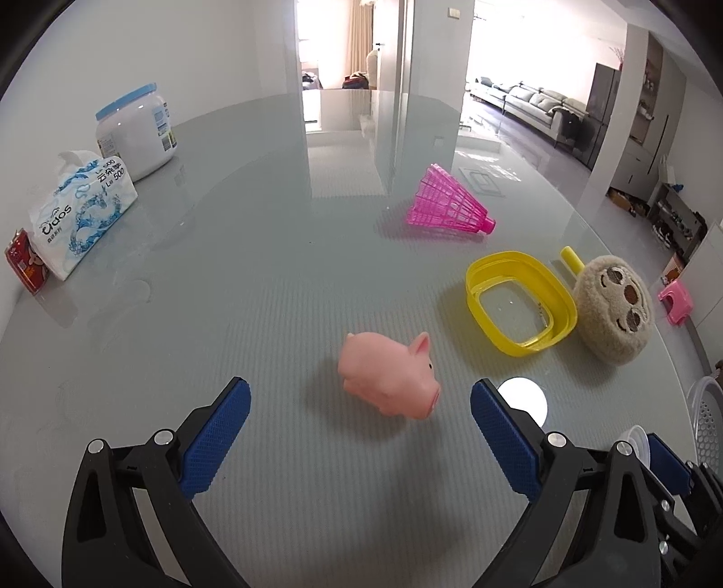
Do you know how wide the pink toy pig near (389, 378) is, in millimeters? 39 millimeters.
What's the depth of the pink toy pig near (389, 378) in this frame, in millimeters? 106 millimeters.
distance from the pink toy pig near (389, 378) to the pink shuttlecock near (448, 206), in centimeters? 14.6 centimeters.
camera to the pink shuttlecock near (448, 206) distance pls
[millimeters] 194 millimeters.
